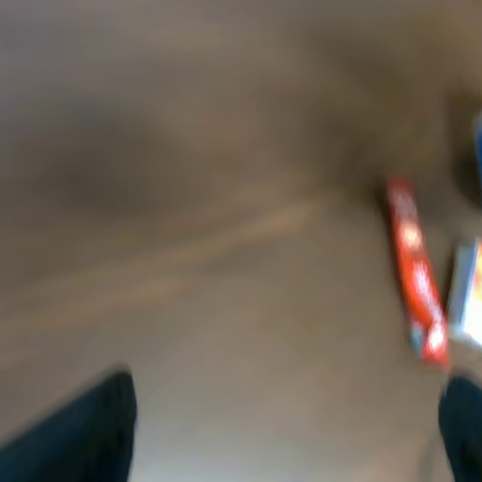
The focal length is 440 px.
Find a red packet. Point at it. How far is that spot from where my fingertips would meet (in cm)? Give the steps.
Where the fingertips would meet: pixel (288, 396), depth ≈ 9.5 cm
Red packet: pixel (429, 326), depth ≈ 33.4 cm
Forward = object depth - fingertip depth = 33.4 - 9.5 = 23.9 cm
Right of the fingertips ≈ 10.5 cm
Down from the fingertips ≈ 3.1 cm
Distance = √(forward² + right² + down²) = √(23.9² + 10.5² + 3.1²) = 26.3 cm
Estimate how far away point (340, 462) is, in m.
0.299
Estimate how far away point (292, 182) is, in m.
0.348
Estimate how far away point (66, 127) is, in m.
0.299
